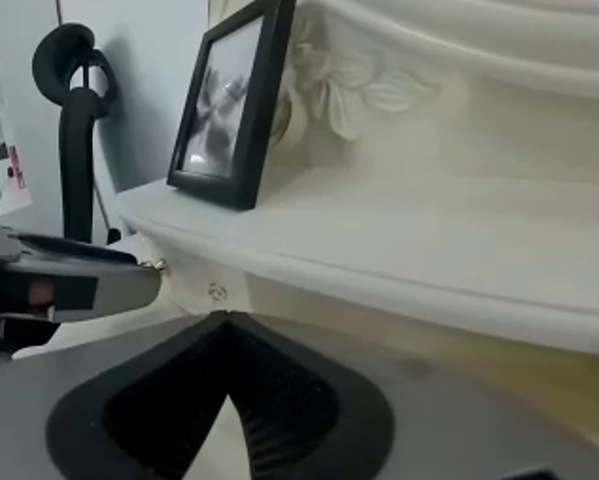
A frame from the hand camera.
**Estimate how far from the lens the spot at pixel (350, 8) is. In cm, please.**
About 14.8 cm.

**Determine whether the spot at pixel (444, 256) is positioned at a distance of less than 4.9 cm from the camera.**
No.

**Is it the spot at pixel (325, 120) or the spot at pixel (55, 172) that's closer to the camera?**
The spot at pixel (325, 120).

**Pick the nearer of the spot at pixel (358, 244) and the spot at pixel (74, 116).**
The spot at pixel (358, 244).

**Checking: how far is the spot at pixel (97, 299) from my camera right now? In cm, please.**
About 14.4 cm.

